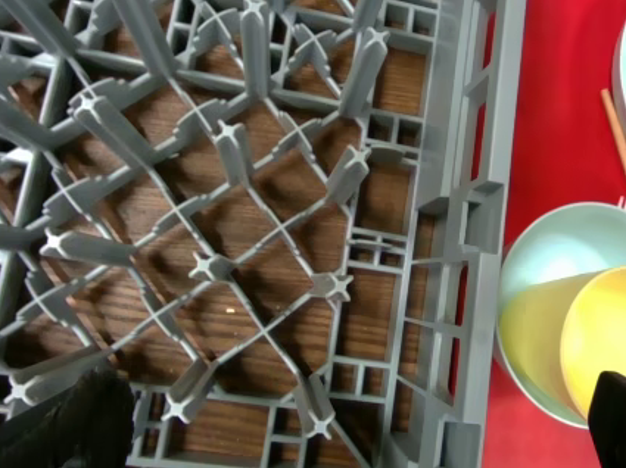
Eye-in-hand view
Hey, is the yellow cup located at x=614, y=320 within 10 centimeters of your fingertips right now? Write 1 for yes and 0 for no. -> 0
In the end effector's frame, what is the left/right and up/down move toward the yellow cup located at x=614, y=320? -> right by 13.7 centimeters and down by 8.5 centimeters
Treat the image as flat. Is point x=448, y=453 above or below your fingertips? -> below
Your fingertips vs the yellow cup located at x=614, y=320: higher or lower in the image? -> lower
